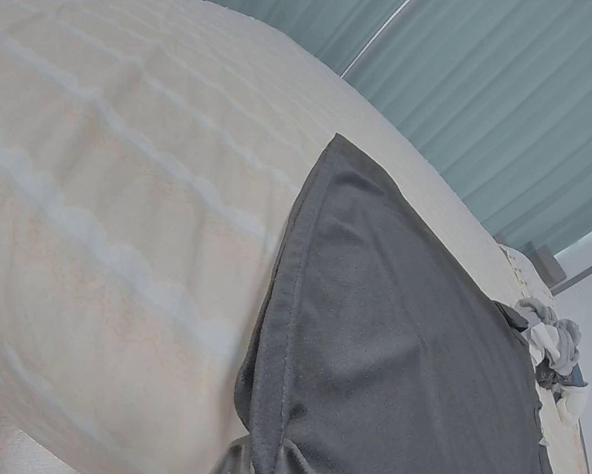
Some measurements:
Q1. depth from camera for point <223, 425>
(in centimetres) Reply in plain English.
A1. Point <223, 425> sits about 10.0 centimeters away.

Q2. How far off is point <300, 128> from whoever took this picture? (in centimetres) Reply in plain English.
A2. I'd estimate 36.1 centimeters.

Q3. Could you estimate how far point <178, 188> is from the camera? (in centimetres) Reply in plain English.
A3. I'd estimate 16.1 centimeters.

